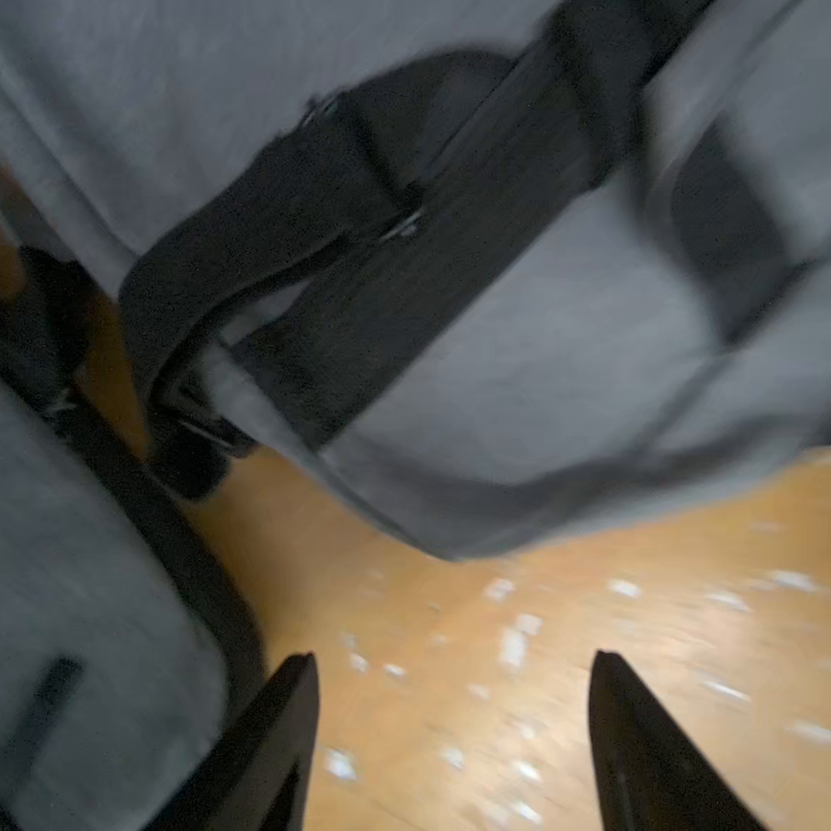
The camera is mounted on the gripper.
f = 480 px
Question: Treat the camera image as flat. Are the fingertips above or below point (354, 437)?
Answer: below

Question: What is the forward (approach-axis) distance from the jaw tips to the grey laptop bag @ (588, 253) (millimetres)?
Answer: 83 millimeters

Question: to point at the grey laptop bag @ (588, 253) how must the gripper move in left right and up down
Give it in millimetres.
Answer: 46 millimeters to the right / 60 millimeters up

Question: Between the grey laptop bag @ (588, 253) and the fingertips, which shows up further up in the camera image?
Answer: the grey laptop bag @ (588, 253)

